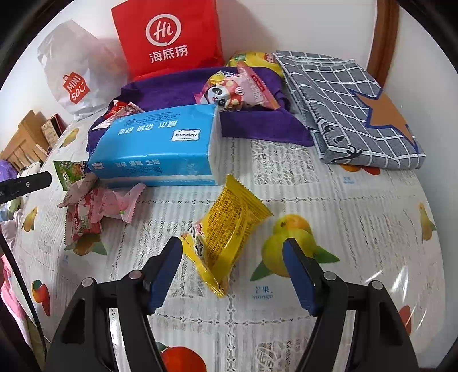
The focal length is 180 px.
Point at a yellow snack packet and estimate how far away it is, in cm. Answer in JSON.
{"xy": [213, 242], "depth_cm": 13.3}
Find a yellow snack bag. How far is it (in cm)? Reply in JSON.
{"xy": [253, 58], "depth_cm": 32.1}
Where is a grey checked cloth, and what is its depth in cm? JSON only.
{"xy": [328, 88], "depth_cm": 26.9}
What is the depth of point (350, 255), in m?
0.142
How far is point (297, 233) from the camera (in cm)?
16.1
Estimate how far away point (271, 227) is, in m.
0.167
